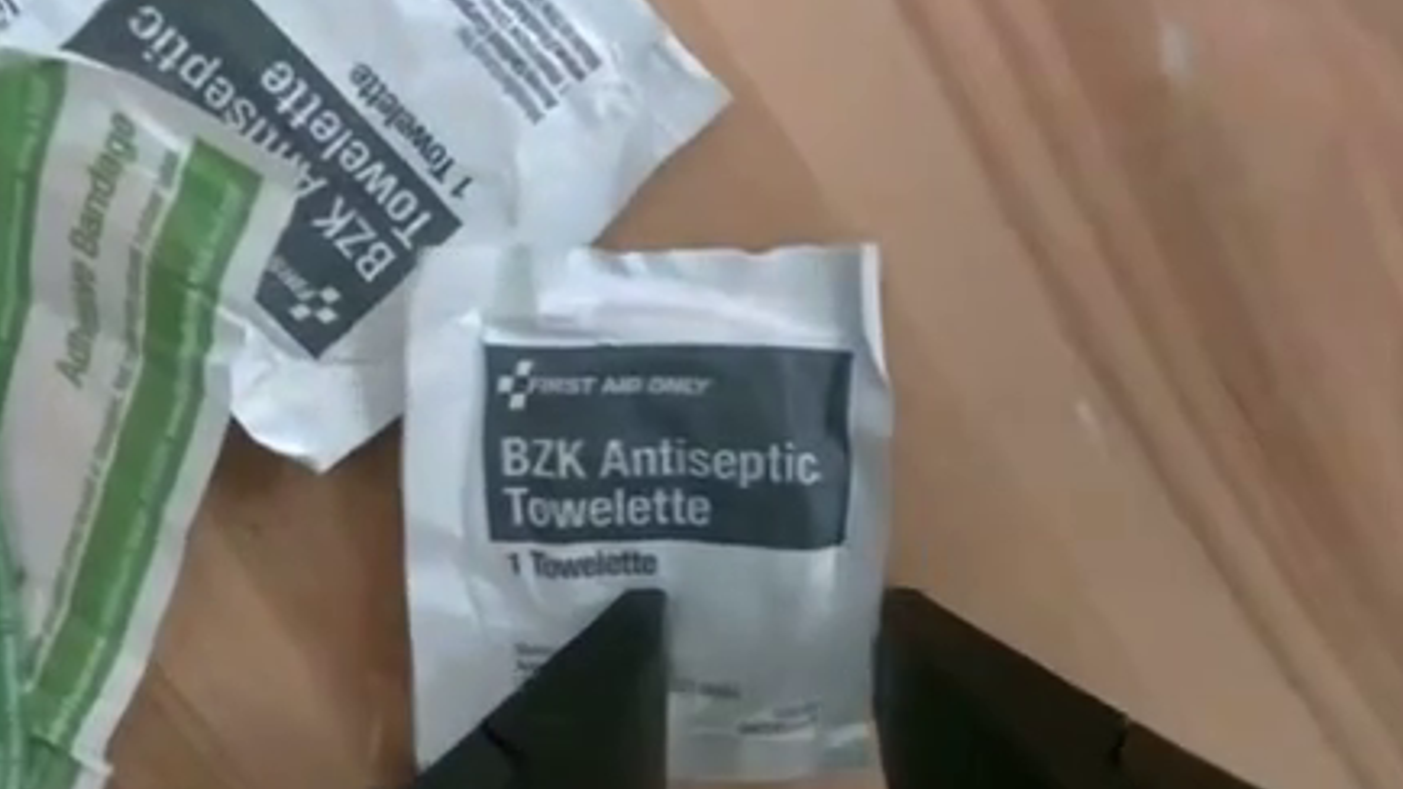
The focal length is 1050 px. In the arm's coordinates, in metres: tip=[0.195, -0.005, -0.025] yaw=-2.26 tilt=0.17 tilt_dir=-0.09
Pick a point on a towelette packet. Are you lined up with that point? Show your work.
Towelette packet: pixel (657, 499)
Spot straight below the gripper: (787, 628)
Error right in the image ≈ -0.013 m
Error up in the image ≈ 0.014 m
Image right, in the arm's axes = (cos(yaw), sin(yaw)) = (cos(-2.26), sin(-2.26)) = (-0.636, -0.772)
Image up, in the arm's axes = (-sin(yaw), cos(yaw)) = (0.772, -0.636)
Move = error right × image right + error up × image up = -0.013 × (-0.636, -0.772) + 0.014 × (0.772, -0.636) = (0.019, 0.001) m
New position = tip + move = (0.195, -0.005) + (0.019, 0.001) = (0.214, -0.004) m
Length of the move = √(0.019² + 0.001²) = 0.019 m
Lined up (within 0.02 m)? 0.019 < 0.02, so yes
